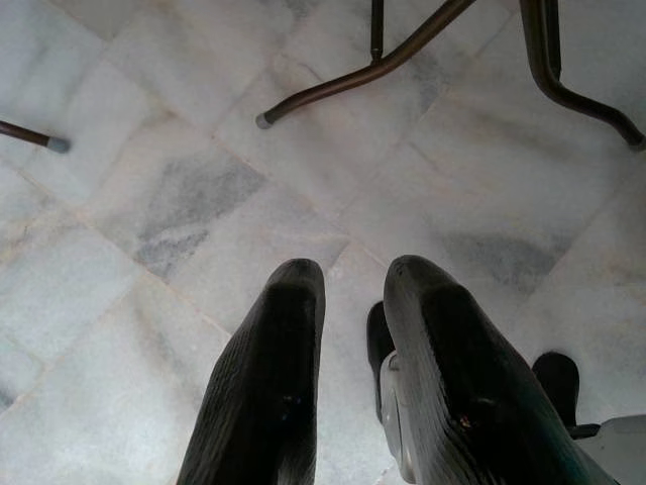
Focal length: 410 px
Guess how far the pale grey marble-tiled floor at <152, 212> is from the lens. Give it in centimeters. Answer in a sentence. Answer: From the lens, the pale grey marble-tiled floor at <152, 212> is about 72.7 cm away.
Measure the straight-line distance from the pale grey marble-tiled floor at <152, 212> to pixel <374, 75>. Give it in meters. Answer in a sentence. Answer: A straight line from the pale grey marble-tiled floor at <152, 212> to pixel <374, 75> would be 0.446 m long.
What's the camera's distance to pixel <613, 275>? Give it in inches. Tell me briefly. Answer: Pixel <613, 275> has a depth from the camera of 25.6 in.
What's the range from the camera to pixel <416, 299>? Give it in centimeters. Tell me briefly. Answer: The camera sees pixel <416, 299> at a depth of 7.5 cm.
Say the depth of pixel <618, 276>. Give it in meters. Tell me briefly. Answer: From the lens, pixel <618, 276> is about 0.649 m away.
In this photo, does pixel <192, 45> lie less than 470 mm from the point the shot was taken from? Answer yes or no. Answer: no
